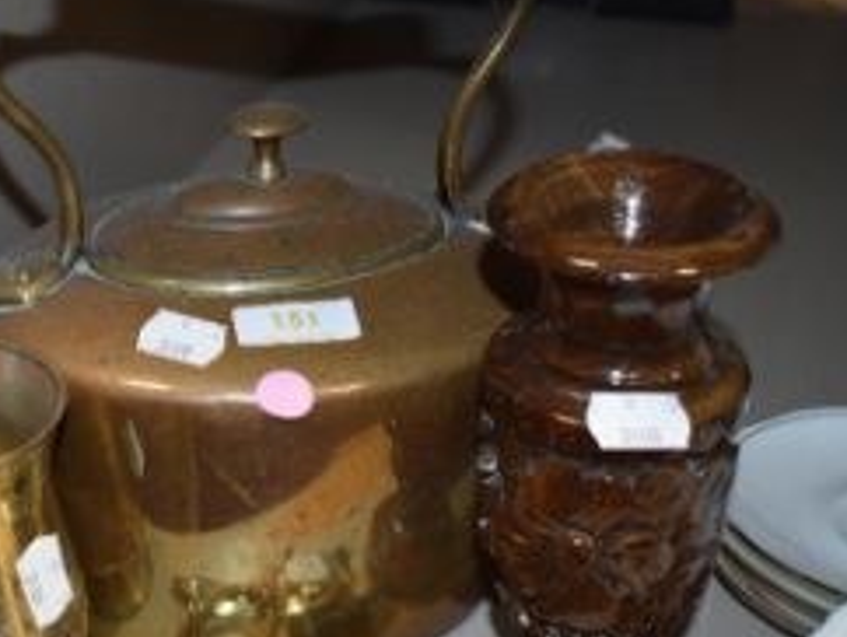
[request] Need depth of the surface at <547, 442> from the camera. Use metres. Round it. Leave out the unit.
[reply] 0.72
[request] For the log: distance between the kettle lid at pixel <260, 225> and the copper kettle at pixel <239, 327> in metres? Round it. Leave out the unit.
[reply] 0.05
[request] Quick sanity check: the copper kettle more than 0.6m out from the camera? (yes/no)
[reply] yes
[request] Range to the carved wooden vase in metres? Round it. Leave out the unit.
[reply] 0.71
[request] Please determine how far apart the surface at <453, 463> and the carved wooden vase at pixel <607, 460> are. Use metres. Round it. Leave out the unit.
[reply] 0.09
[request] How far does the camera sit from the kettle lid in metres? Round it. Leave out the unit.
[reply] 0.81
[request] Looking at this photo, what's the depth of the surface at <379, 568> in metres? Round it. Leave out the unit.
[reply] 0.80
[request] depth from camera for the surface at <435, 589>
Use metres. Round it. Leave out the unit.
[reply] 0.83
